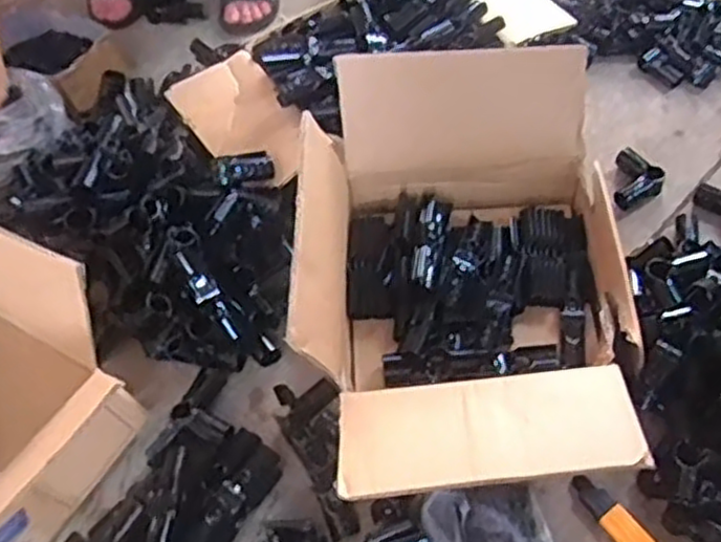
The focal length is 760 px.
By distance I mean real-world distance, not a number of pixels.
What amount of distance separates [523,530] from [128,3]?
4.122 ft

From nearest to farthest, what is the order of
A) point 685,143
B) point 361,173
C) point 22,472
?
point 22,472 < point 361,173 < point 685,143

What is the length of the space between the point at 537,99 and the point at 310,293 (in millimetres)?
373

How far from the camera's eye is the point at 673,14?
48.49 inches

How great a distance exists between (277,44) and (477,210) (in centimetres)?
40.1

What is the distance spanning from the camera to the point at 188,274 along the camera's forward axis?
96.7 cm

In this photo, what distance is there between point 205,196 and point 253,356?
0.754 ft

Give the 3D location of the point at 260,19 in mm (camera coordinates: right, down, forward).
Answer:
(-174, -455, 1425)

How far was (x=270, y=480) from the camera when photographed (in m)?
0.876

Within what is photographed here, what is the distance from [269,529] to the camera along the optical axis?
854 millimetres

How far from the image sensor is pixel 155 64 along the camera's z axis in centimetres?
140.5

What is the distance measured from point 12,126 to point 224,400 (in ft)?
1.748

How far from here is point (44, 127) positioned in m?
1.188

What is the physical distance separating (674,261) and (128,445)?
2.291 ft

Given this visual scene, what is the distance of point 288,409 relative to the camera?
2.942 ft

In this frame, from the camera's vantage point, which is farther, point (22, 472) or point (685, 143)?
point (685, 143)

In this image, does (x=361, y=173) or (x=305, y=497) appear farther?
(x=361, y=173)

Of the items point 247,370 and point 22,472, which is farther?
point 247,370

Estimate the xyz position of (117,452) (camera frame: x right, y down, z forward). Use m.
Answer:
(-0.273, 0.208, 0.926)

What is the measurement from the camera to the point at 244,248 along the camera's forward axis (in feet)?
3.236

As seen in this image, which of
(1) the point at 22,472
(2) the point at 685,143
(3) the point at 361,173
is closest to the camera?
(1) the point at 22,472

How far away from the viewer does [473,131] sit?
36.63 inches

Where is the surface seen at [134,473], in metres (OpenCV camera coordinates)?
(-0.259, 0.238, 0.945)
